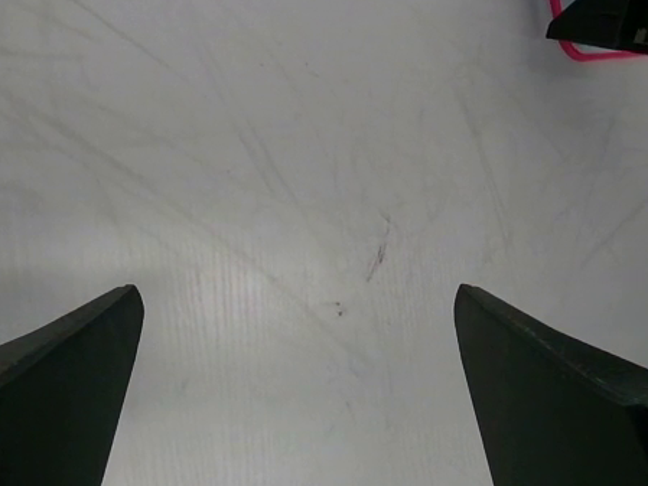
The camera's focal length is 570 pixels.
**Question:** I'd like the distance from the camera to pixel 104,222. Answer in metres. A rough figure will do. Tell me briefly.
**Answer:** The estimated depth of pixel 104,222 from the camera is 0.31 m.

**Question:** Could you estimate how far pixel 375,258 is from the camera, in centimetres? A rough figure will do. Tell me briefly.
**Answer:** In this image, the depth of pixel 375,258 is roughly 38 cm.

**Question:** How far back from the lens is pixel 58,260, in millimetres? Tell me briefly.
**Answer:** From the viewpoint of this photo, pixel 58,260 is 297 mm away.

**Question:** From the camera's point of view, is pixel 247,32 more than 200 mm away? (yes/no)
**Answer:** yes

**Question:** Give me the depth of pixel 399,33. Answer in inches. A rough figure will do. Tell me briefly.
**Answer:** Pixel 399,33 is at a depth of 16 in.

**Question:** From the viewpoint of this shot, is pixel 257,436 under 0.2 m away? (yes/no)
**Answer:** no

